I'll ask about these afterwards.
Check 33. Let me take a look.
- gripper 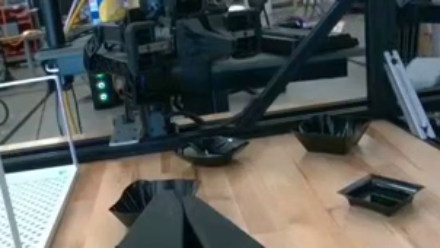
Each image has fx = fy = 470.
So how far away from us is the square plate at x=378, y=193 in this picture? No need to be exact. 42 cm
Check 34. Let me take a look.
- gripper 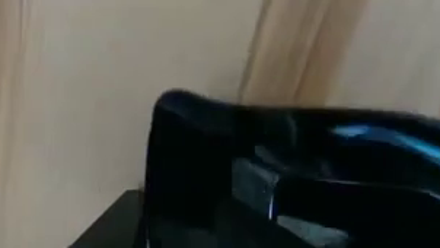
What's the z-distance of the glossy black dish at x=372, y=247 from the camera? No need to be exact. 11 cm
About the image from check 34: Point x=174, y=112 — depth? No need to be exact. 10 cm
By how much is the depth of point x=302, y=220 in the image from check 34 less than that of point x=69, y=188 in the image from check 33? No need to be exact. 36 cm
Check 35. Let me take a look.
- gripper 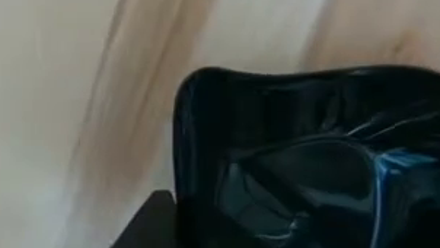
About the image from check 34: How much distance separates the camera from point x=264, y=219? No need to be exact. 9 cm
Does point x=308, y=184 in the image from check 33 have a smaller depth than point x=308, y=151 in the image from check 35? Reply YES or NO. NO
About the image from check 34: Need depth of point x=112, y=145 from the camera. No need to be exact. 10 cm
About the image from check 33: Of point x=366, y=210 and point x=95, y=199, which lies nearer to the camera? Point x=366, y=210
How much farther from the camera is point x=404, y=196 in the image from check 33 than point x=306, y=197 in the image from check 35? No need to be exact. 30 cm
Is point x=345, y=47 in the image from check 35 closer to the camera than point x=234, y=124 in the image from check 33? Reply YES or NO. YES
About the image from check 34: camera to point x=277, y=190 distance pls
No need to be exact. 11 cm
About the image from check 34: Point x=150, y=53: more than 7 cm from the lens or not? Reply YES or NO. YES
